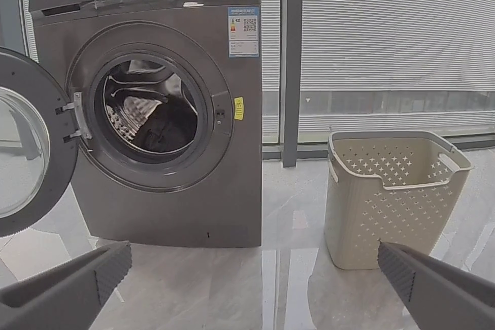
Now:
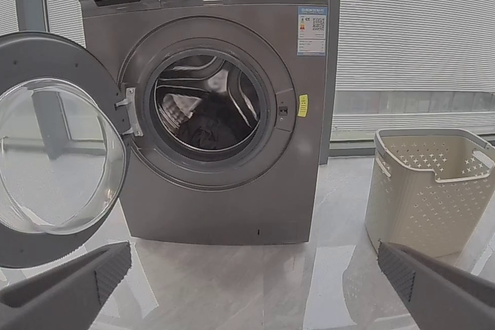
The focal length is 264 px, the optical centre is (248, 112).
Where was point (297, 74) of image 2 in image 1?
[230, 77]
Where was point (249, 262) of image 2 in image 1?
[199, 264]
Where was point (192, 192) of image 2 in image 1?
[141, 193]
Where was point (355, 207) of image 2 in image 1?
[317, 211]
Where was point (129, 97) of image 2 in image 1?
[75, 101]
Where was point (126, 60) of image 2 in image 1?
[72, 65]
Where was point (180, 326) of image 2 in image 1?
[125, 323]
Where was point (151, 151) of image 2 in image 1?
[100, 153]
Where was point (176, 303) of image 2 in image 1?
[124, 301]
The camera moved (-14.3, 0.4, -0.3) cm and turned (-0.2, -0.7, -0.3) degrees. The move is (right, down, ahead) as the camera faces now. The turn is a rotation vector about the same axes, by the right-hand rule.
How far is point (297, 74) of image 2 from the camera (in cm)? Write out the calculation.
Same point in image 1: (230, 77)
Lens distortion: small
Corrected for the turn = (230, 77) rotated by (0.2, 0.7, 0.3) degrees = (233, 76)
Shift in x = 233 - 297 = -64 px
Pixels from centre = 233 - 248 = -15 px
Depth = (focal length * move right - pixels from centre * move ahead) / shift = (264 * (-14.3) - (-15) * (-0.3)) / (-64) = (-3775.2 - 4.5) / (-64) = -3779.7 / (-64) = 59.1 cm
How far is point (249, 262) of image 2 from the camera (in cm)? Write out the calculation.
Same point in image 1: (199, 264)
Lens distortion: too large to triangulate
Depth: about 73.1 cm
